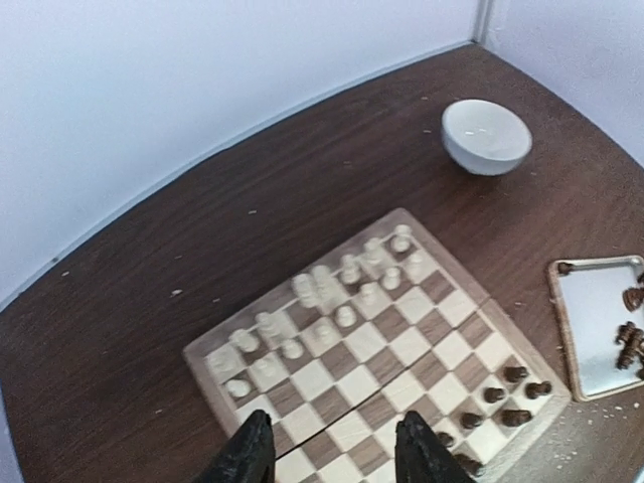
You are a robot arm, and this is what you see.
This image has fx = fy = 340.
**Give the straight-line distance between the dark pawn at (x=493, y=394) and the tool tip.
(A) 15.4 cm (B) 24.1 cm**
B

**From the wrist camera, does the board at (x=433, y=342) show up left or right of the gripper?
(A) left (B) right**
B

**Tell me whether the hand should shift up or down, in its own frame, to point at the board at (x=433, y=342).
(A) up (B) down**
B

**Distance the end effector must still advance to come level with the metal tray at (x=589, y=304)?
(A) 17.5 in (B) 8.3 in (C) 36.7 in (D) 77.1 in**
B

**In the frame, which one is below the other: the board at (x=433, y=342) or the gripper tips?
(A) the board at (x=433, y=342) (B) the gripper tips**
B

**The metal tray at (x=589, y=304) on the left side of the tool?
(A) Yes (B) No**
B

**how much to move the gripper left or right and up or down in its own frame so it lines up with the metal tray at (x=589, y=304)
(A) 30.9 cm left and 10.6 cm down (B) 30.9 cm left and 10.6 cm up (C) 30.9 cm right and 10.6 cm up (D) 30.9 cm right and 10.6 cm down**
D

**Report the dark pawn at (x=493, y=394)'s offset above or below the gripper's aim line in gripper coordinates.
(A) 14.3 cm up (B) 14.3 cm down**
B

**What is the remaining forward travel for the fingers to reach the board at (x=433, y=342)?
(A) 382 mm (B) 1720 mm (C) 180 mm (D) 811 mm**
C

